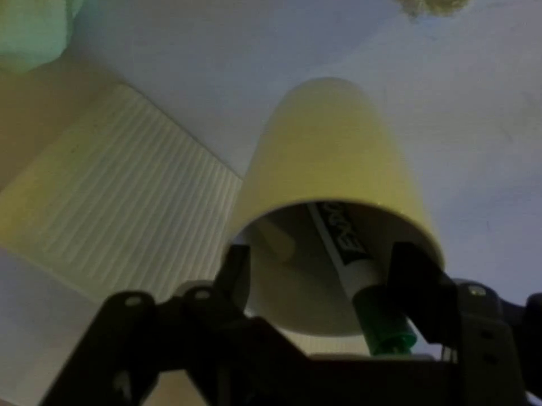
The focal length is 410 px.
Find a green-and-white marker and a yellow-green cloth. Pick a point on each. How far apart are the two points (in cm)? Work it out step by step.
Green-and-white marker: at (389, 333), depth ≈ 13.9 cm
Yellow-green cloth: at (14, 30), depth ≈ 21.6 cm
Offset across the image ≈ 21.5 cm
Depth offset = 21.6 - 13.9 = 7.7 cm
Straight-line distance = √(offset across the image² + depth offset²) = √(21.5² + 7.7²) = 22.8 cm
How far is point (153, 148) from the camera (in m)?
0.272
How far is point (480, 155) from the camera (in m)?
0.281
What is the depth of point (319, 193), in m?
0.134
